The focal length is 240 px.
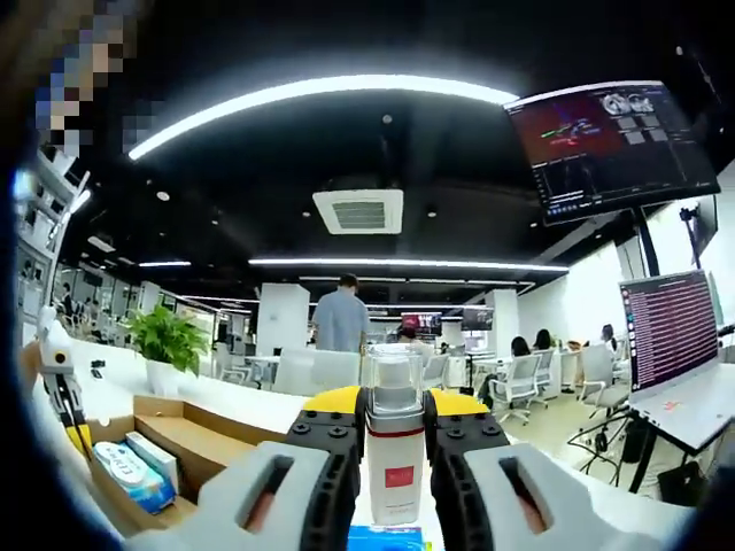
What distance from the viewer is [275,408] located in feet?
2.538

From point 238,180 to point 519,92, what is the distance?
2.867 metres

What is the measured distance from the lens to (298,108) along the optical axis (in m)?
1.529

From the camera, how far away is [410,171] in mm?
2309

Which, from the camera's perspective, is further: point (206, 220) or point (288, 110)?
point (206, 220)

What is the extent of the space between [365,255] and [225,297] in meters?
3.616

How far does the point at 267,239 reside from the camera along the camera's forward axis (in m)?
3.461

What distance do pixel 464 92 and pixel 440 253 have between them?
2980 mm

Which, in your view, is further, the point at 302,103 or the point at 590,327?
the point at 590,327

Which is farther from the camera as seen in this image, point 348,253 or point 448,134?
point 348,253

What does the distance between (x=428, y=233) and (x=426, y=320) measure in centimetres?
131.8

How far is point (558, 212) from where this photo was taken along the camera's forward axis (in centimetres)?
42.1

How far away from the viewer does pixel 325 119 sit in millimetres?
1681

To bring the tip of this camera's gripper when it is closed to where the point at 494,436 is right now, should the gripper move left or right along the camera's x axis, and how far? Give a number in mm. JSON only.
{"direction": "right", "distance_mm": 24}

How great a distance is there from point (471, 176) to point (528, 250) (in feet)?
7.939

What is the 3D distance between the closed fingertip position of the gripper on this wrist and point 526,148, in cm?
59.4

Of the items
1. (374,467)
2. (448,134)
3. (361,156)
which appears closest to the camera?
(374,467)

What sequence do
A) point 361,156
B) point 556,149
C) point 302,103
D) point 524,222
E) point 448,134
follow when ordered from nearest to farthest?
point 556,149 → point 302,103 → point 448,134 → point 361,156 → point 524,222

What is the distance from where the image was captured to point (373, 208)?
262.6 centimetres

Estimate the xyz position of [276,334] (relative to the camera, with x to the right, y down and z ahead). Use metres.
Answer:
(-2.575, 1.263, 5.096)

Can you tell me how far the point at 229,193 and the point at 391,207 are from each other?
2.026 metres

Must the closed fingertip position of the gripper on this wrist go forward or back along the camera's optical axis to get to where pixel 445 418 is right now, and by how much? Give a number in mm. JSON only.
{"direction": "back", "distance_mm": 49}

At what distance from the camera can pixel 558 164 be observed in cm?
40.7

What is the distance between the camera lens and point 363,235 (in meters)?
3.484

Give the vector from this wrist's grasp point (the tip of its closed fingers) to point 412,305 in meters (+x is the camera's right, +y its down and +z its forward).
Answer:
(0.550, 0.512, 5.174)

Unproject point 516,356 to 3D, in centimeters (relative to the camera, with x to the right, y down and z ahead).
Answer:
(159.5, 94.6, 259.4)

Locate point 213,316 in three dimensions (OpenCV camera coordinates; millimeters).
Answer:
(-4046, 838, 4511)
